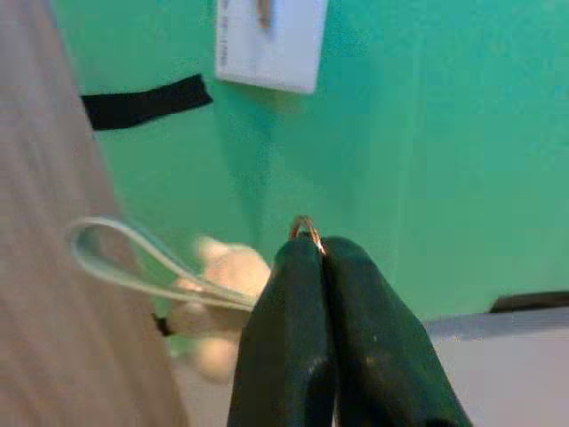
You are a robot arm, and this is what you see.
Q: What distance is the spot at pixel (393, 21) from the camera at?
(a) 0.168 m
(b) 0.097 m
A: (a) 0.168 m
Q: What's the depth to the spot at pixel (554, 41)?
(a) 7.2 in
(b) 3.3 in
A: (a) 7.2 in
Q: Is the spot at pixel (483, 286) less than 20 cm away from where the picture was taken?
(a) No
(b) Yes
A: (a) No
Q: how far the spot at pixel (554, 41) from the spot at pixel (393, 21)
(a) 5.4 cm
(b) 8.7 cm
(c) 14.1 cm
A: (b) 8.7 cm
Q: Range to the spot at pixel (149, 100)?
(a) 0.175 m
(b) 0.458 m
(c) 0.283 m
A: (a) 0.175 m
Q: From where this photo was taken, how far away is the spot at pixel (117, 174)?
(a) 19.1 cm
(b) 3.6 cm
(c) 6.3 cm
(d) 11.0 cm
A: (a) 19.1 cm
